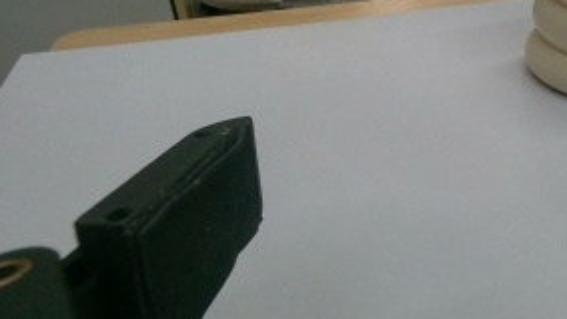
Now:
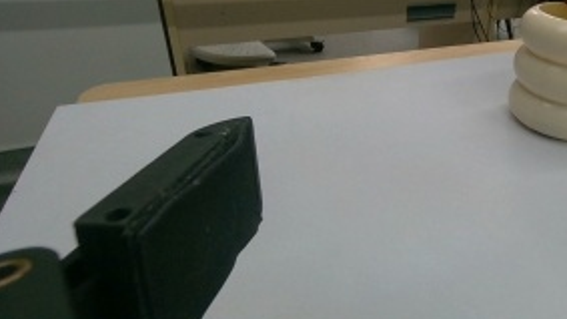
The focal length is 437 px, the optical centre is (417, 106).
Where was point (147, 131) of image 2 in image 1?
[119, 84]
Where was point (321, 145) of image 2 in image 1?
[312, 102]
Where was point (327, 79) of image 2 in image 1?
[323, 26]
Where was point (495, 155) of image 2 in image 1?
[509, 116]
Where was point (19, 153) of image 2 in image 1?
hidden
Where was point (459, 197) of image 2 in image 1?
[466, 166]
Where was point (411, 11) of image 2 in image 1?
out of view
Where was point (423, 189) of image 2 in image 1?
[425, 156]
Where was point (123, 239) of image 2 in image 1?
on the gripper
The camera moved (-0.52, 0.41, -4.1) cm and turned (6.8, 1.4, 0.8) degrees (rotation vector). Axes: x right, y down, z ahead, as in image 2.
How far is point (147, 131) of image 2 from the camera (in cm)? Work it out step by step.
Same point in image 1: (119, 84)
Lens distortion: small
Corrected for the turn = (119, 84) rotated by (-6.8, -1.4, -0.8) degrees = (103, 140)
Shift in x = 103 - 147 = -44 px
Pixels from centre = 103 - 417 = -314 px
Depth = (focal length * move right - pixels from centre * move ahead) / shift = (437 * (-0.52) - (-314) * (-4.1)) / (-44) = (-227.24 - 1287.4) / (-44) = -1514.64 / (-44) = 34.4 cm
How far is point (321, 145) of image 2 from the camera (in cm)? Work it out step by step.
Same point in image 1: (312, 102)
Lens distortion: small
Corrected for the turn = (312, 102) rotated by (-6.8, -1.4, -0.8) degrees = (300, 156)
Shift in x = 300 - 321 = -21 px
Pixels from centre = 300 - 417 = -117 px
Depth = (focal length * move right - pixels from centre * move ahead) / shift = (437 * (-0.52) - (-117) * (-4.1)) / (-21) = (-227.24 - 479.7) / (-21) = -706.94 / (-21) = 33.7 cm
